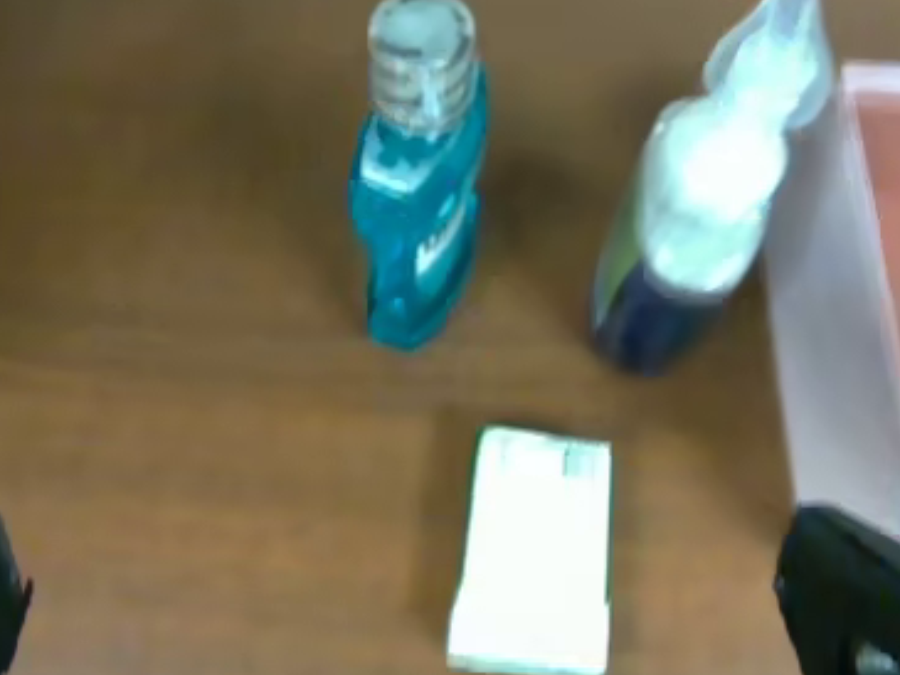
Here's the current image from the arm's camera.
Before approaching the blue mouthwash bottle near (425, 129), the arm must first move 5 millimetres right and 2 millimetres up.
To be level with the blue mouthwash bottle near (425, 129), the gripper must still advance 173 millimetres.
